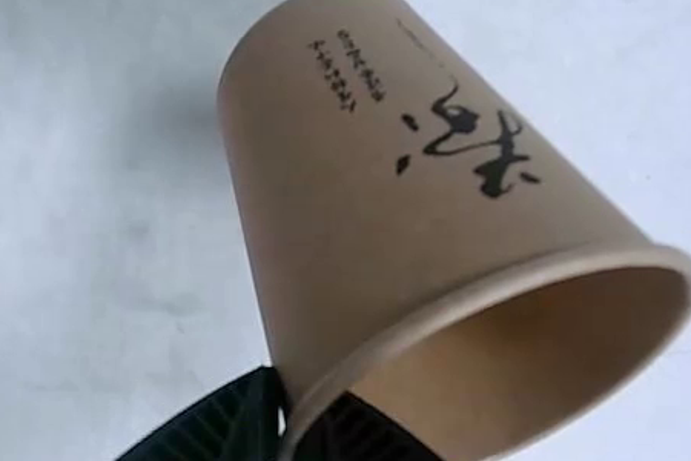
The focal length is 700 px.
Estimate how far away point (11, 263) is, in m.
0.23
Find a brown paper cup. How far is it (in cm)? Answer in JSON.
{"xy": [446, 275], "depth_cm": 10.1}
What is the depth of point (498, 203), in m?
0.11
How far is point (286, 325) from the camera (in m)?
0.12
